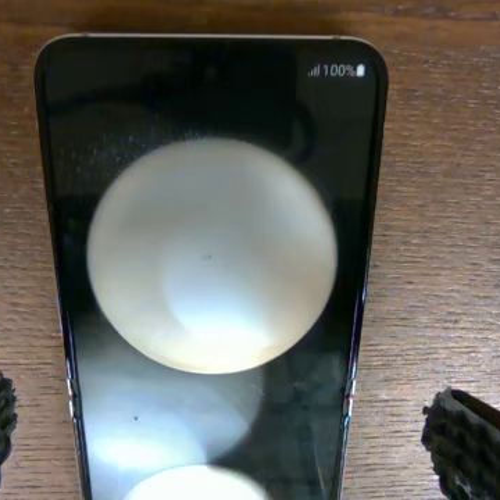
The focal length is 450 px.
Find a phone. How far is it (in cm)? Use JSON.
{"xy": [211, 132], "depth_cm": 9.3}
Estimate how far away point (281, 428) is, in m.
0.116
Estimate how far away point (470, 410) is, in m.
0.085
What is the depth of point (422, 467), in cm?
12.9
